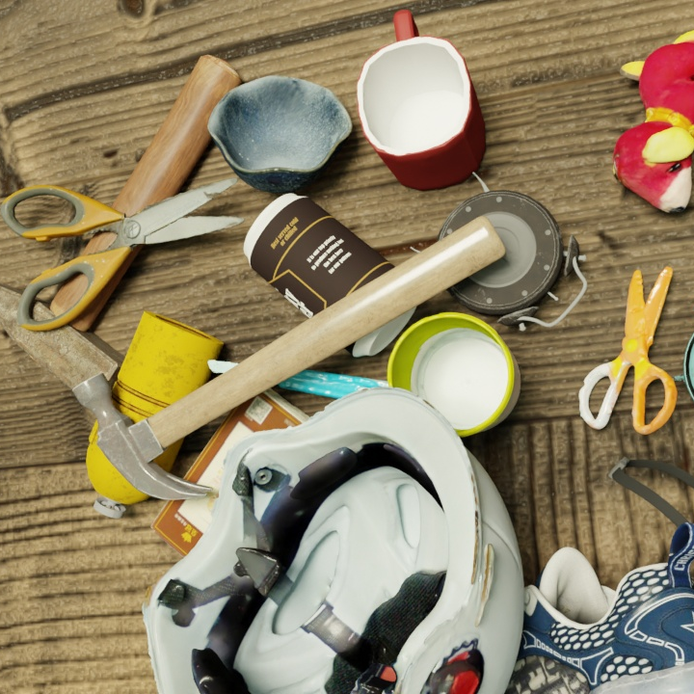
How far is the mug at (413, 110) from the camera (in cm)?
65.3
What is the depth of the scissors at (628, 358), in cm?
63.1
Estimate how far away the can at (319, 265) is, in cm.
67.8
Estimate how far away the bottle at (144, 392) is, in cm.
72.0
